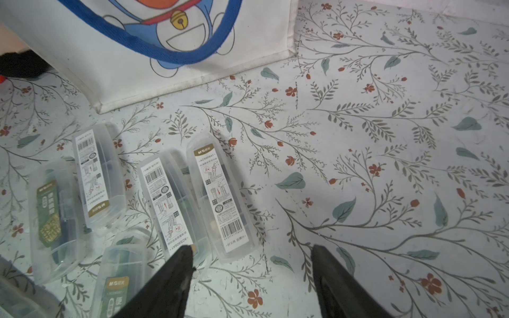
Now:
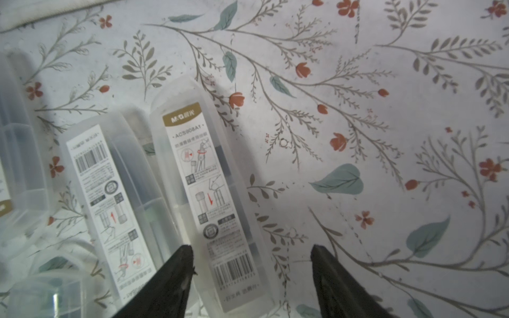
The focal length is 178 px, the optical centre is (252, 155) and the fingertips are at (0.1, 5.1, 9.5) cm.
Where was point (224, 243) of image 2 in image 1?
[226, 214]
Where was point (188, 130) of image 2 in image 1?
[207, 157]
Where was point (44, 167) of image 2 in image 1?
[123, 184]
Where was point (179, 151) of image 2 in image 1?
[202, 168]
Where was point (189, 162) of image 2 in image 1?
[207, 173]
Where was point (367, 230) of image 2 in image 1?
[309, 209]
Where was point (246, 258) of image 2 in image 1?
[238, 222]
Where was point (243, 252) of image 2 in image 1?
[237, 218]
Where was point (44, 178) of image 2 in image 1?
[123, 189]
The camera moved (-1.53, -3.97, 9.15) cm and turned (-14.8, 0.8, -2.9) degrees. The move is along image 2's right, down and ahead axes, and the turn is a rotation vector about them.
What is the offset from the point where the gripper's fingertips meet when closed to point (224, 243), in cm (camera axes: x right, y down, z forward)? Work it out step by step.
Same point in image 1: (226, 214)
Lens distortion: small
Without the rotation = (226, 214) rotated by (14.8, -0.8, 2.9) degrees = (223, 165)
Parallax in y = 165 - 243 = -78 px
Pixels from centre = 165 - 155 = 10 px
Depth = (focal length · move down - pixels from centre · move ahead) / parallax = (178 · (-3.97) - 10 · 9.15) / (-78) = (-706.66 - 91.5) / (-78) = -798.16 / (-78) = 10.2 cm
Right of the camera ≈ -1.6 cm
Down from the camera ≈ 4.7 cm
Offset = (right, down, depth) - fingertips = (-1.6, 4.7, 10.2) - (0.1, 5.1, 9.5) = (-1.7, -0.4, 0.7) cm
Between the fingers? maybe
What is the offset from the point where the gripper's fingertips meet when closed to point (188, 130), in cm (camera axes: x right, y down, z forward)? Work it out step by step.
Same point in image 1: (207, 157)
Lens distortion: small, but non-square pixels can throw off triangulation
Depth ≈ 11.3 cm
Right of the camera = (x - centre x) · depth / focal length = (188 - 252) · 11.3 / 178 = -4.1 cm
Down from the camera = (y - centre y) · depth / focal length = (130 - 155) · 11.3 / 178 = -1.6 cm
Offset = (right, down, depth) - fingertips = (-4.1, -1.6, 11.3) - (0.1, 5.1, 9.5) = (-4.2, -6.7, 1.8) cm
Between the fingers? no
